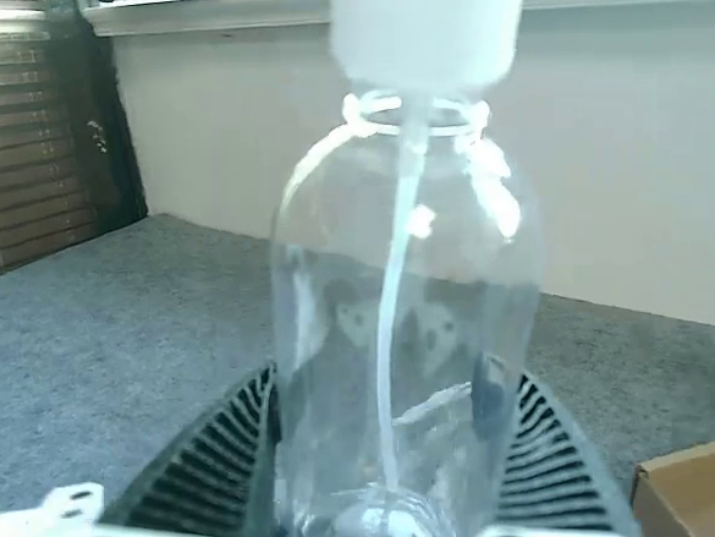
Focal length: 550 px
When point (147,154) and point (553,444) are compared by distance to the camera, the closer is point (553,444).
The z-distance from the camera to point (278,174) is 0.67 metres.
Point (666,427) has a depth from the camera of 0.32 metres.
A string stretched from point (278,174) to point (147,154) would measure 0.26 metres.
